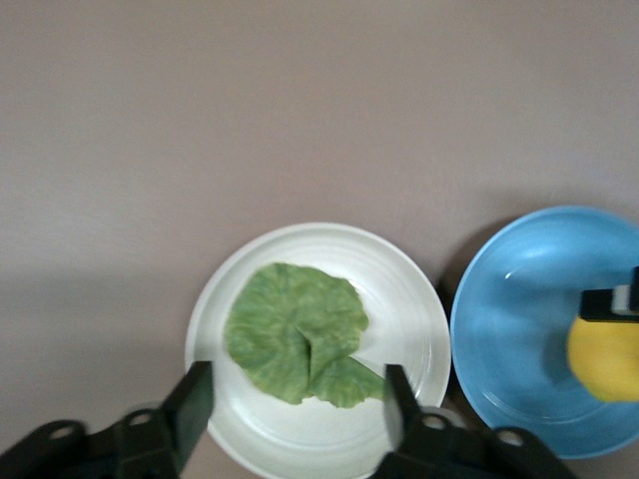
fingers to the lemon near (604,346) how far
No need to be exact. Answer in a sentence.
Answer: I estimate 223 millimeters.
